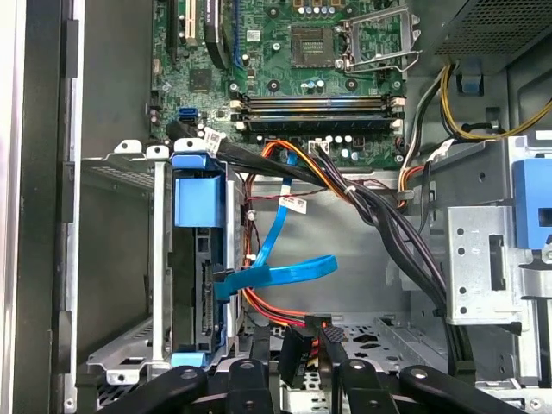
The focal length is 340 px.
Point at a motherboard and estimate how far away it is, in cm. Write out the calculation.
Location: (257, 71)
Edges: (153, 84), (404, 84)
Size in pixels = 404 − 153 = 251 px
True size ≈ 24.3 cm
Depth = focal length × true size ÷ size in pixels = 340 × 24.3 ÷ 251 = 32.9 cm
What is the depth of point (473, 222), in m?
0.175
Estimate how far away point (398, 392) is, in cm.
11.0
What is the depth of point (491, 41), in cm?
28.1
